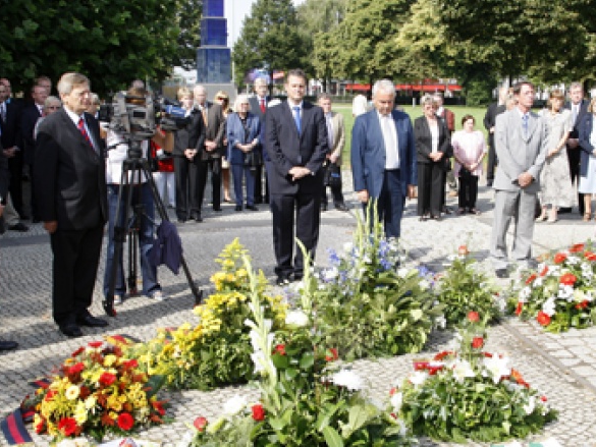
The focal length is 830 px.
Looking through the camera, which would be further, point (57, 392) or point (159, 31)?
point (159, 31)

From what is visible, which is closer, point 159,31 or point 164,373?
point 164,373

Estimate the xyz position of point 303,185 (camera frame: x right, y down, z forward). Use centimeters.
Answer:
(5, -40, 879)

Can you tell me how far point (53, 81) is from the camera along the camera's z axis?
1404 centimetres

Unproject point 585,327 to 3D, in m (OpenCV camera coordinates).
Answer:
(2.53, 0.92, 7.26)

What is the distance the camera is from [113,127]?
7607mm

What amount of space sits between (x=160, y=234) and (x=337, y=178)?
6902mm

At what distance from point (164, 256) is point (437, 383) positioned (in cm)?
335

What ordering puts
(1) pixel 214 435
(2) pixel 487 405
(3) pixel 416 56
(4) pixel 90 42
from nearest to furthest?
(1) pixel 214 435 → (2) pixel 487 405 → (4) pixel 90 42 → (3) pixel 416 56

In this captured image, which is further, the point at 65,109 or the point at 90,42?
the point at 90,42

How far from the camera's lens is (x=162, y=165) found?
44.3 feet

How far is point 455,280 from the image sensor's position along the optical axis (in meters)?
7.41

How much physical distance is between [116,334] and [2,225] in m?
1.30

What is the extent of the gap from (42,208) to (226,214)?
24.0 ft

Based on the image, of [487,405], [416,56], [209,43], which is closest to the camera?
[487,405]

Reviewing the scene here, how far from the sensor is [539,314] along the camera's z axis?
24.1 feet

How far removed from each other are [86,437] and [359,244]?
2.59m

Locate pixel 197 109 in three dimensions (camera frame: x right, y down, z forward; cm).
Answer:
(-165, -187, 1368)

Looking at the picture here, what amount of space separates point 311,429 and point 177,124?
4.60m

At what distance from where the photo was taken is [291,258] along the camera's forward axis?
29.4 ft

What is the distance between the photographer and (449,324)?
7272 millimetres

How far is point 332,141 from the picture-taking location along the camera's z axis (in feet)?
46.0

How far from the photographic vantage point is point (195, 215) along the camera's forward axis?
528 inches
